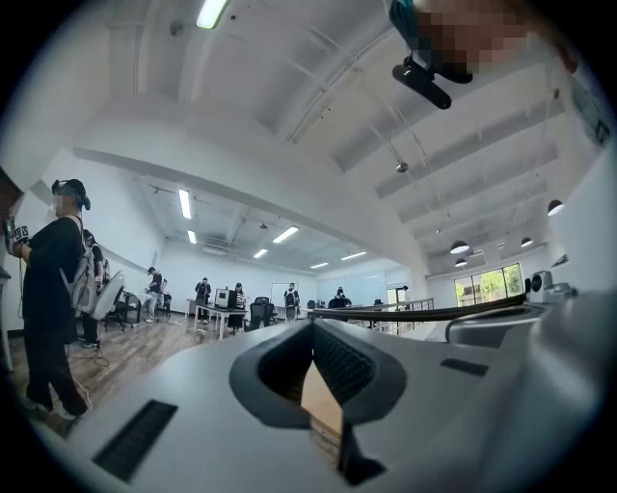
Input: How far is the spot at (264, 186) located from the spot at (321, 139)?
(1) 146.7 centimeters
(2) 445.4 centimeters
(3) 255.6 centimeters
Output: (1) 146.7 centimeters
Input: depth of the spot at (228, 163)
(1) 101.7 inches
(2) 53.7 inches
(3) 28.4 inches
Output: (2) 53.7 inches
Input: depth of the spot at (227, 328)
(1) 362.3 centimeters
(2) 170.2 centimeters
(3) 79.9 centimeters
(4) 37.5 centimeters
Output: (1) 362.3 centimeters
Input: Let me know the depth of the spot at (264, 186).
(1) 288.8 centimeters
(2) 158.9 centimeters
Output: (2) 158.9 centimeters
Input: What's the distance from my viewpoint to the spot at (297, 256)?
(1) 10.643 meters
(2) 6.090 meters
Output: (2) 6.090 meters
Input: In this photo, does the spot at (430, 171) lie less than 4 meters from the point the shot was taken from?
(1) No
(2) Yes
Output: (2) Yes
